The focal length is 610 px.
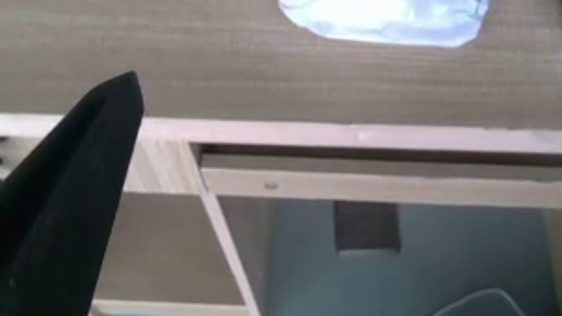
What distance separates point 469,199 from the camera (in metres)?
0.52

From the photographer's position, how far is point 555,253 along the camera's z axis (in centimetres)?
103.3

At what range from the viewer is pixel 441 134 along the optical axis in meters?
0.39

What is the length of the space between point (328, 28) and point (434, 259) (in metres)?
0.74

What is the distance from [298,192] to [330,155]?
57 mm

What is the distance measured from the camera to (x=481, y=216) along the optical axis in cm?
110.6

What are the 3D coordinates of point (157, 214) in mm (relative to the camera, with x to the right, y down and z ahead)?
(-195, 91, 1006)

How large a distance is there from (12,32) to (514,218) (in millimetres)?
917

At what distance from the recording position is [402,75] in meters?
0.41

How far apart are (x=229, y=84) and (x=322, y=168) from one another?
0.387ft

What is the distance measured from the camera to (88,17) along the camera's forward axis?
445 millimetres

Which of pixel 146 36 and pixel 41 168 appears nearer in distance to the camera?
pixel 41 168

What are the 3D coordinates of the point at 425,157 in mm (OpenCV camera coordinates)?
(116, 0, 484)

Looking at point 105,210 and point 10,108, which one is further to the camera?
point 10,108

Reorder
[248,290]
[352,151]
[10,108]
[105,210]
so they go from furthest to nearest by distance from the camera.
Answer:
[248,290], [352,151], [10,108], [105,210]

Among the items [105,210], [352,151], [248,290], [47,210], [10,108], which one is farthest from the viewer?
[248,290]

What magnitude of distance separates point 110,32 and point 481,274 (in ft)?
2.69

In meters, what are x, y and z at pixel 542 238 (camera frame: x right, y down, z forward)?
(0.465, 0.144, 1.071)

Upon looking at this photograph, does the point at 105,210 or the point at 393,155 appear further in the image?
the point at 393,155

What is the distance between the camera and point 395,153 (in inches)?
19.01

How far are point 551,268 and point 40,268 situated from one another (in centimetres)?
109.2

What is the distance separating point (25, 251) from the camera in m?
0.09

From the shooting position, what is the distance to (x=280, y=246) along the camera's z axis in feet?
3.58
